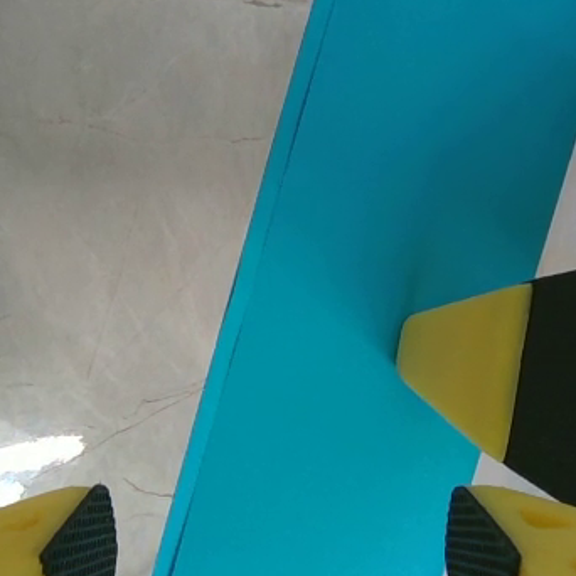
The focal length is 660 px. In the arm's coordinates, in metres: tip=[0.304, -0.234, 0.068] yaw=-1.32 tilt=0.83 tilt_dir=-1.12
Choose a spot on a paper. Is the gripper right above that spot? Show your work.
Paper: at (418, 167)
Where the gripper would land: (82, 401)
Offset right in the picture: about 0.088 m
Offset up in the picture: about 0.036 m
Picture right, in the arm's axes = (cos(yaw), sin(yaw)) = (cos(-1.32), sin(-1.32)) = (0.248, -0.969)
Picture up, in the arm's axes = (-sin(yaw), cos(yaw)) = (0.969, 0.248)
Move = offset right * picture right + offset up * picture up = 0.088 * (0.248, -0.969) + 0.036 * (0.969, 0.248) = (0.057, -0.076) m
New position = tip + move = (0.304, -0.234) + (0.057, -0.076) = (0.361, -0.310) m
Length of the move = sqrt(0.057^2 + (-0.076)^2) = 0.095 m
Lined up (within 0.02 m)? 0.095 >= 0.02, so no
